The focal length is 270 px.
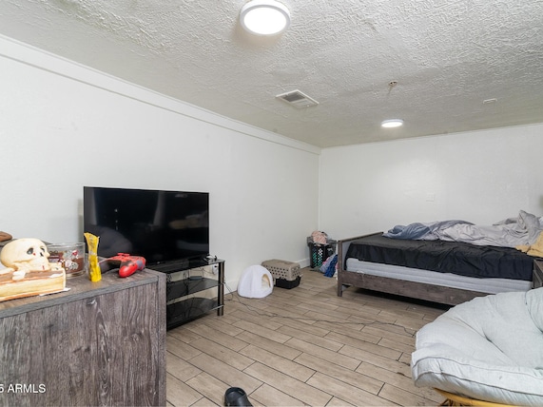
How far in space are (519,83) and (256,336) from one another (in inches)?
130

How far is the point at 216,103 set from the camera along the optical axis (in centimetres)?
305

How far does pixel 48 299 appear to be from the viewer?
0.78 metres

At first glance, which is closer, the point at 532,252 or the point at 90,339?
the point at 90,339

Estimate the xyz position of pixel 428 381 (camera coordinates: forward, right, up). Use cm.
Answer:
(102, 60, -68)

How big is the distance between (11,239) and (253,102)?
2.30 m

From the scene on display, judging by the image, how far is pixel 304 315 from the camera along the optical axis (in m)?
2.91

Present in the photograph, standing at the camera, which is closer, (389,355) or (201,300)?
(389,355)

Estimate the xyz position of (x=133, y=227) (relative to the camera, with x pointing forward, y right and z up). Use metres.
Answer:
(2.42, -1.19, -0.21)

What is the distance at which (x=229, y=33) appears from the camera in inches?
71.2

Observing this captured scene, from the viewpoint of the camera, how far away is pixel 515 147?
3689mm

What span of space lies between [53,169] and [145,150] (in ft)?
2.57

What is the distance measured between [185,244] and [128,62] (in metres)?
1.68

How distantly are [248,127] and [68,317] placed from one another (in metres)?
3.37

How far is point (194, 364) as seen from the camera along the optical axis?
206cm

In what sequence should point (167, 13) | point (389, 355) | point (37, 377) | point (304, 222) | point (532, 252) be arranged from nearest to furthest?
1. point (37, 377)
2. point (167, 13)
3. point (389, 355)
4. point (532, 252)
5. point (304, 222)

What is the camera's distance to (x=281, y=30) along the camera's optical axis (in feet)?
5.58

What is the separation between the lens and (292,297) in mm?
3468

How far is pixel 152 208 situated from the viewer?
2568mm

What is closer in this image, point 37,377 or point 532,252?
point 37,377

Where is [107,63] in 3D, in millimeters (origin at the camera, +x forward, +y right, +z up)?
(2252, -1311, 1128)

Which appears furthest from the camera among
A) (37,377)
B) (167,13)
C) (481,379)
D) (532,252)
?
(532,252)

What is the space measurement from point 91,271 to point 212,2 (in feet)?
4.91
